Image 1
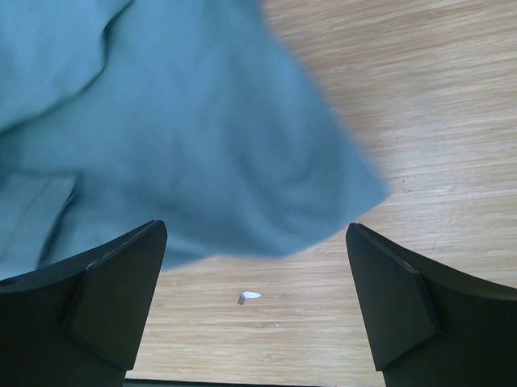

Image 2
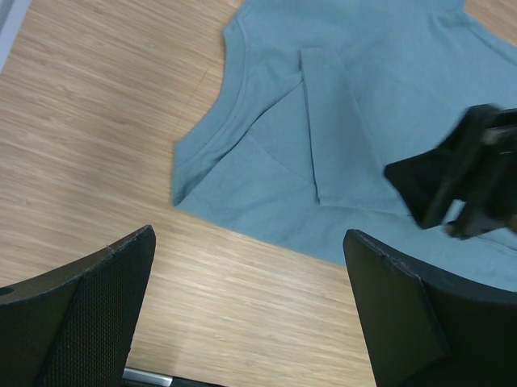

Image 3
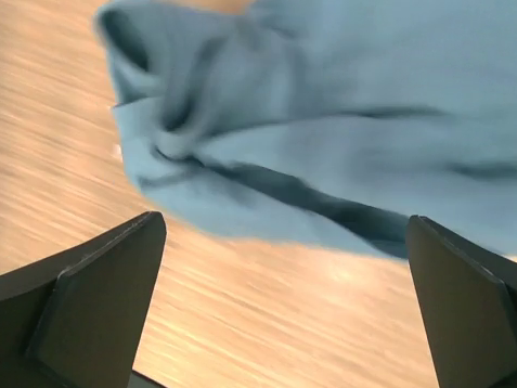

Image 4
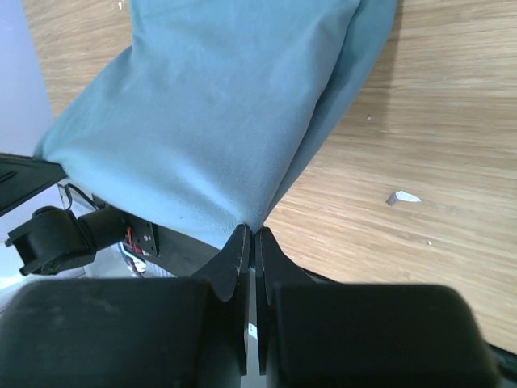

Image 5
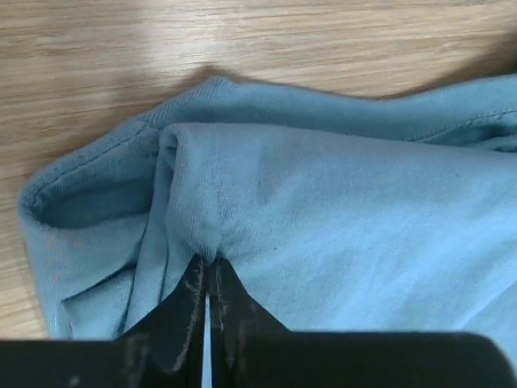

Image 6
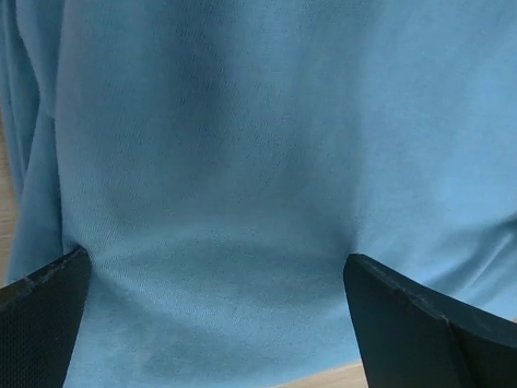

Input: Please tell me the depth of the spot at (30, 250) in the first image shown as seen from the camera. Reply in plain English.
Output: Approximately 29.1 centimetres.
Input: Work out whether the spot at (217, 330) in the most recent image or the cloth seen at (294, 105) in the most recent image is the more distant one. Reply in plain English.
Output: The spot at (217, 330) in the most recent image, it's more distant.
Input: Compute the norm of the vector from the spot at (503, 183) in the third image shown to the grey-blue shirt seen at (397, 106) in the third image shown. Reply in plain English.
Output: Best guess: 10.2 centimetres.
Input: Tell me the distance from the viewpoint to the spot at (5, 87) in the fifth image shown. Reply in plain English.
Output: It's 10.7 centimetres away.
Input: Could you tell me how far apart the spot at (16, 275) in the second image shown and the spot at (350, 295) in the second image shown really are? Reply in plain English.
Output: 36.9 centimetres
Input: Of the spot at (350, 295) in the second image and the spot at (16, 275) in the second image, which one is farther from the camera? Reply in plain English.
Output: The spot at (350, 295) in the second image is further away.
